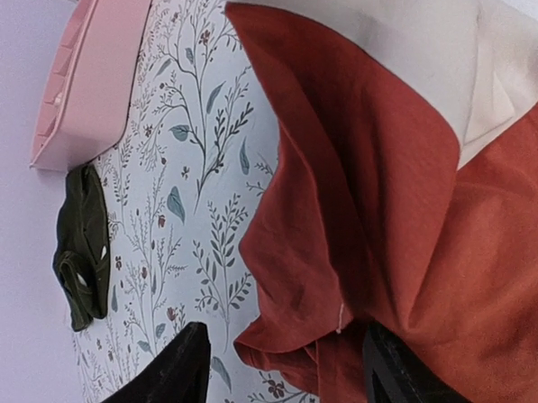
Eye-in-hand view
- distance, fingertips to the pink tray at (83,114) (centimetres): 30
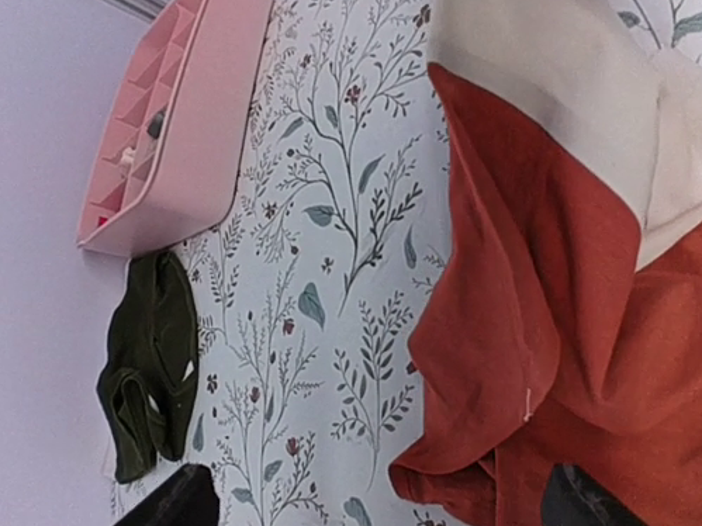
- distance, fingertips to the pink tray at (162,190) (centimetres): 31
